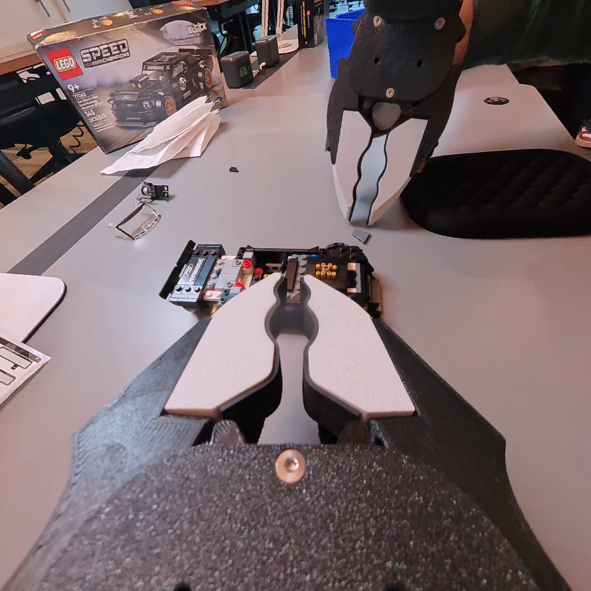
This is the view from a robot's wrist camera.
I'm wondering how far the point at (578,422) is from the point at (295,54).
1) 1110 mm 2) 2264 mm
1
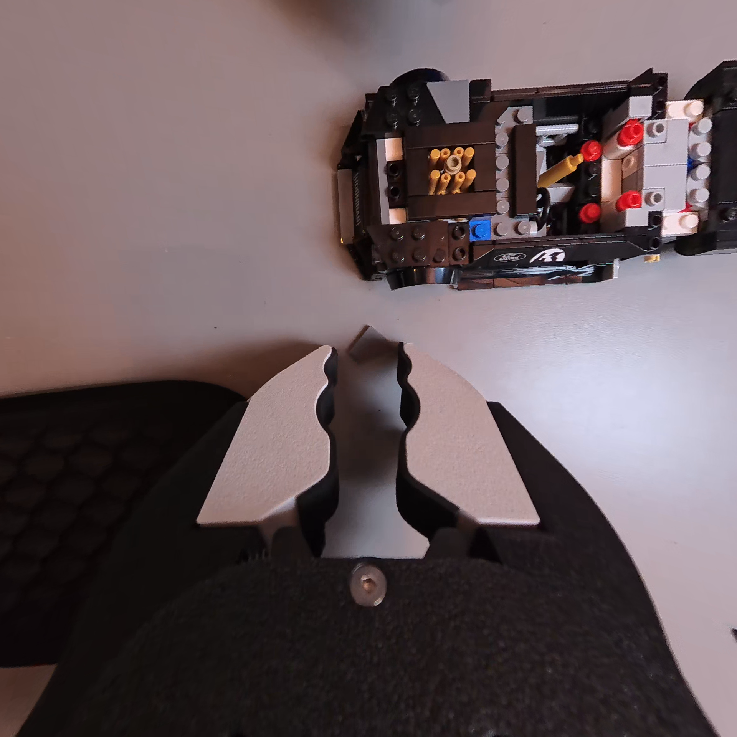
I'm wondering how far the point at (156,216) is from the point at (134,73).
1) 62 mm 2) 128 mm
1
